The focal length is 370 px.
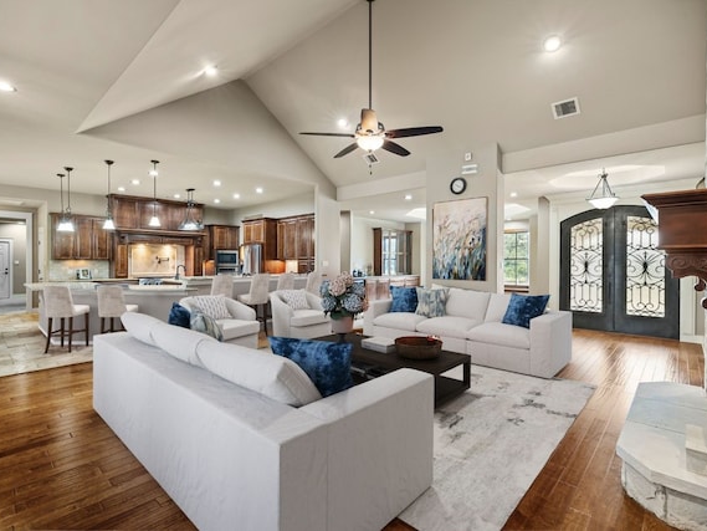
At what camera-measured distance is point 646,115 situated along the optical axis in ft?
14.4

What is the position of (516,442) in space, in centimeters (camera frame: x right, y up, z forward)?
(112, -122, 257)

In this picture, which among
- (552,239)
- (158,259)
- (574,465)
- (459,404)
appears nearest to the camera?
(574,465)

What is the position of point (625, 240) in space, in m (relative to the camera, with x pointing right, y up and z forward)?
(4.73, 0.43, 6.52)

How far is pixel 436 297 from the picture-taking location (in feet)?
17.0

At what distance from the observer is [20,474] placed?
2126mm

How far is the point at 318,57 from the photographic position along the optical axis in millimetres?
5265

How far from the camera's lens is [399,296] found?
5503mm

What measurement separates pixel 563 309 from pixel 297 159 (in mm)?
5968

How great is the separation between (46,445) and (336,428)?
91.9 inches

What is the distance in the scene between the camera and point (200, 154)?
5.87 meters

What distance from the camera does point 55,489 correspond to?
1.99 m

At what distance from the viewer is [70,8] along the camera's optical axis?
2276 millimetres

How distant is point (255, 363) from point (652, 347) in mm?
6230

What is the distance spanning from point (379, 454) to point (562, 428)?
1892 mm

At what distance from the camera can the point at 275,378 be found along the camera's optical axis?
1530mm

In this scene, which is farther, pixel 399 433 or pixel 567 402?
pixel 567 402

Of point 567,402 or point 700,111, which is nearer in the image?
point 567,402

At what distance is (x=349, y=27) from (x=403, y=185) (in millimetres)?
2908

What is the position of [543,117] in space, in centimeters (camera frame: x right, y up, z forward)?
(248, 194, 488)

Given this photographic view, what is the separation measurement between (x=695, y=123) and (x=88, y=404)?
22.4ft

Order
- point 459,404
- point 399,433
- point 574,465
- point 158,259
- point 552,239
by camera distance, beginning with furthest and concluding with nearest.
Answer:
point 158,259 → point 552,239 → point 459,404 → point 574,465 → point 399,433

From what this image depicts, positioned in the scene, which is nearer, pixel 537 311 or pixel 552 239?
pixel 537 311
